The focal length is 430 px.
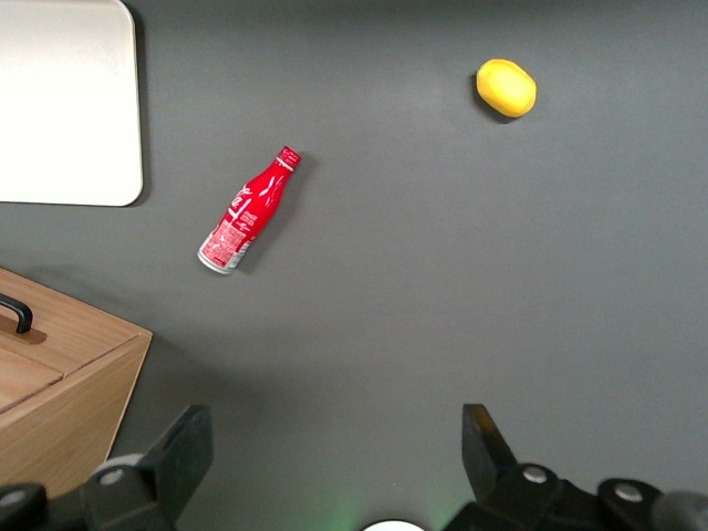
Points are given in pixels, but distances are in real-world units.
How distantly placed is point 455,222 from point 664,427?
444mm

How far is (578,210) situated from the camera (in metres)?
0.59

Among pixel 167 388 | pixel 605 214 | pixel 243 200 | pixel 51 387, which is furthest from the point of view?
pixel 167 388

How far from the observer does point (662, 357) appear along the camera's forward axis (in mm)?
615

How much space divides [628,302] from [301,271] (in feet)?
1.54

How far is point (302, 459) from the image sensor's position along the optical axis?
647 millimetres

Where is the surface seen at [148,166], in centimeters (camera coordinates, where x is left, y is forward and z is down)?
(29.1, 58.6, -13.8)

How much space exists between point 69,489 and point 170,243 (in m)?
0.33

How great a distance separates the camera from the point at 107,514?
0.264 ft

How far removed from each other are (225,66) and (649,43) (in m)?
0.56

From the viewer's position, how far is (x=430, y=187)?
585 millimetres

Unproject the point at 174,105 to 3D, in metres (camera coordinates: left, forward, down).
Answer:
(0.250, 0.573, -0.218)

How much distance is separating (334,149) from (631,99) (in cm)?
40.1

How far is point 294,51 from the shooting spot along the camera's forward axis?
22.13 inches

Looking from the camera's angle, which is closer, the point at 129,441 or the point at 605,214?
the point at 605,214

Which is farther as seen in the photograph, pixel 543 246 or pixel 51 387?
pixel 543 246

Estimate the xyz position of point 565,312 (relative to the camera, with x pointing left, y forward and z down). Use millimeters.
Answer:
(-296, 608, 66)

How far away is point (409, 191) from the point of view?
23.10 inches

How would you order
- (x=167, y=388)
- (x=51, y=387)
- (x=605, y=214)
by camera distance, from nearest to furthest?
(x=51, y=387)
(x=605, y=214)
(x=167, y=388)

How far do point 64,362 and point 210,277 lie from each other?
0.695ft

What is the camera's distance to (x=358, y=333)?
0.62 meters

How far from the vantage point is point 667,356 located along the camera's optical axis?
61.5 centimetres
